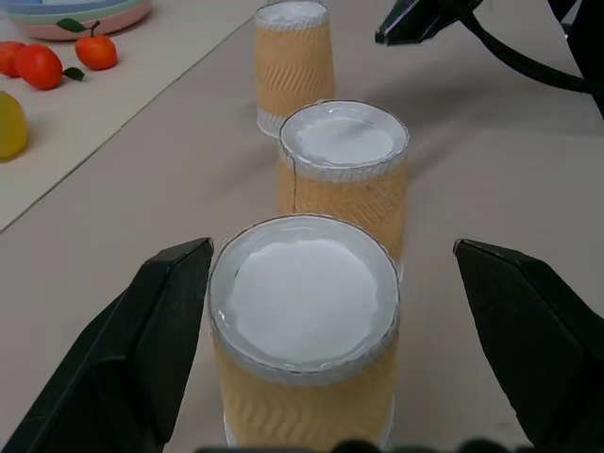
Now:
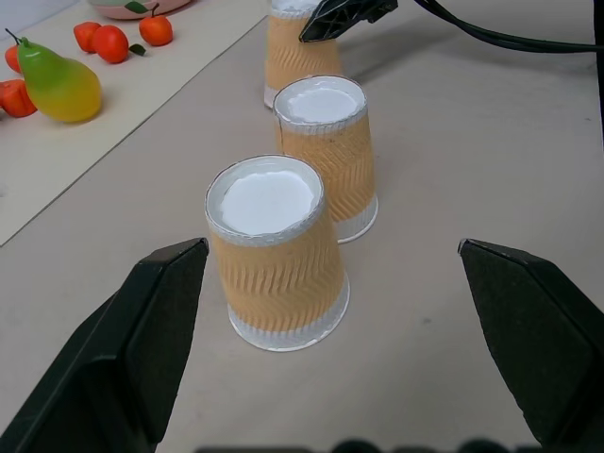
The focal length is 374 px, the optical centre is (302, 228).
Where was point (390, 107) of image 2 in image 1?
hidden
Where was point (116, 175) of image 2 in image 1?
[49, 230]
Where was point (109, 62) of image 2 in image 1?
[37, 88]
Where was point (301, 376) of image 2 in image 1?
out of view
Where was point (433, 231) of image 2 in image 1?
hidden
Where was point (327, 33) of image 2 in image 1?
moved
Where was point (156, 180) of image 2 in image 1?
[105, 236]
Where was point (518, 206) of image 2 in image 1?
[563, 253]
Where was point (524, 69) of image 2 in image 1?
[518, 97]
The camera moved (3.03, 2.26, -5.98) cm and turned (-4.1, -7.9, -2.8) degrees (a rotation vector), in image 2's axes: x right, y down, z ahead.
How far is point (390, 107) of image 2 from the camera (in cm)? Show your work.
In image 1: hidden, so can't triangulate
Depth ≈ 33.6 cm
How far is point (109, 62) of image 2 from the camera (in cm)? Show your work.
In image 1: (37, 88)
Lens distortion: small
Corrected for the turn = (37, 88) rotated by (4.1, 7.9, 2.8) degrees = (109, 58)
Parallax in y = 58 - 62 = -4 px, too small to triangulate
Depth ≈ 47.4 cm
